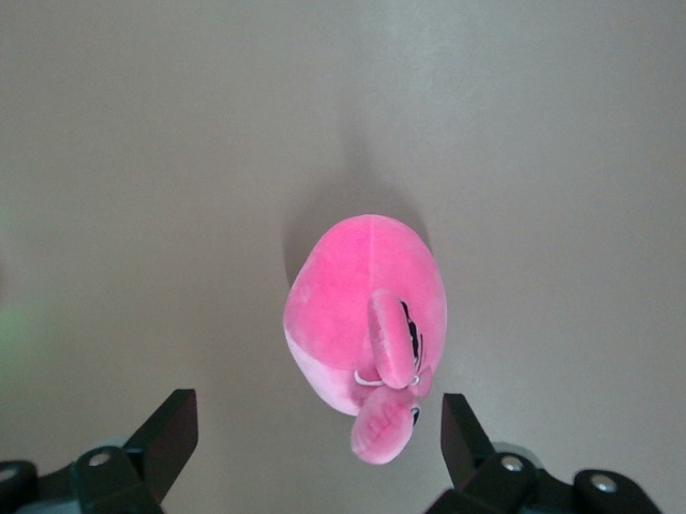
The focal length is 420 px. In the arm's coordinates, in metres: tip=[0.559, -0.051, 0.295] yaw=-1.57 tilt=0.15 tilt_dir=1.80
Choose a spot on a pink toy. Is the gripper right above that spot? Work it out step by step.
Pink toy: at (366, 315)
Where the gripper would land: (358, 328)
Offset right in the picture ≈ 0.006 m
Offset up in the picture ≈ 0.010 m
Picture right, in the arm's axes = (cos(yaw), sin(yaw)) = (cos(-1.57), sin(-1.57)) = (0.001, -1.000)
Picture up, in the arm's axes = (-sin(yaw), cos(yaw)) = (1.000, 0.001)
Move = offset right * picture right + offset up * picture up = 0.006 * (0.001, -1.000) + 0.010 * (1.000, 0.001) = (0.010, -0.006) m
Goal = tip + move = (0.559, -0.051) + (0.010, -0.006) = (0.569, -0.057) m
Length of the move = sqrt(0.010^2 + (-0.006)^2) = 0.012 m
Lined up (within 0.02 m)? 0.012 < 0.02, so yes
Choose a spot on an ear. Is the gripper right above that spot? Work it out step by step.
Ear: at (389, 331)
Where the gripper would land: (358, 328)
Offset right in the picture ≈ 0.023 m
Offset up in the picture ≈ 0.008 m
Picture right, in the arm's axes = (cos(yaw), sin(yaw)) = (cos(-1.57), sin(-1.57)) = (0.001, -1.000)
Picture up, in the arm's axes = (-sin(yaw), cos(yaw)) = (1.000, 0.001)
Move = offset right * picture right + offset up * picture up = 0.023 * (0.001, -1.000) + 0.008 * (1.000, 0.001) = (0.008, -0.023) m
Goal = tip + move = (0.559, -0.051) + (0.008, -0.023) = (0.567, -0.074) m
Length of the move = sqrt(0.008^2 + (-0.023)^2) = 0.024 m
Lined up (within 0.02 m)? 0.024 >= 0.02, so no
